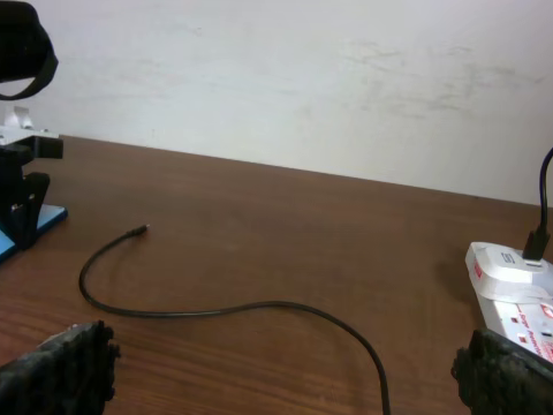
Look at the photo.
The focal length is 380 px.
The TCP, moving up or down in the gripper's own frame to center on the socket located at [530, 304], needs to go 15.0 centimetres down.
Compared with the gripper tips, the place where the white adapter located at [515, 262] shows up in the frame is higher.
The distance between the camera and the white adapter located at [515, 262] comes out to 33.8 centimetres.
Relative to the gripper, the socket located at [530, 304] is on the right.
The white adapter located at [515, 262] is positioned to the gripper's right.
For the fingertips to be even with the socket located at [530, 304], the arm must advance 19.9 centimetres.
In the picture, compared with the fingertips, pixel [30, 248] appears higher.
